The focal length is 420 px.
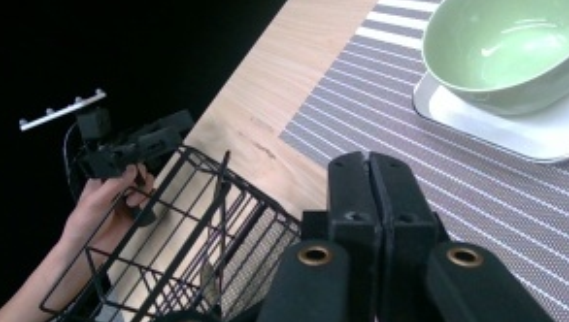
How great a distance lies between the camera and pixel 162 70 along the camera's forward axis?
46.91 inches

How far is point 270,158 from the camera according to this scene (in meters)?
0.48

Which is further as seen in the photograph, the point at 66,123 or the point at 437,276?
the point at 66,123

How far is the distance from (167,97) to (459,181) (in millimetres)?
1047

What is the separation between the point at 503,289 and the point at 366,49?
0.43 metres

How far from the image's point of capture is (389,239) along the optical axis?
7.7 centimetres

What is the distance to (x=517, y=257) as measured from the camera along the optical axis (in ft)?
0.86

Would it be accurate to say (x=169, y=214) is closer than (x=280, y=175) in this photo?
No

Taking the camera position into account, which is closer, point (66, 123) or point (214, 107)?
point (214, 107)

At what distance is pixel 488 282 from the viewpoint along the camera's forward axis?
0.202 feet

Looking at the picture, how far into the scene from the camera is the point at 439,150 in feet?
1.11

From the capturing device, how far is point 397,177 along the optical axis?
0.10 meters

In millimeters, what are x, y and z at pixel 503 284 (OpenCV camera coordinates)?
(33, 19, 61)

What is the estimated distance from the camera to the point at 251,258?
421mm

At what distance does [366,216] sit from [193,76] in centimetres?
122.3

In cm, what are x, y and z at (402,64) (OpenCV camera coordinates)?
(11.8, -9.6, 41.1)

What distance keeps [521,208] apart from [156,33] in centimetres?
107.0

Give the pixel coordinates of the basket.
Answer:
[173,243]
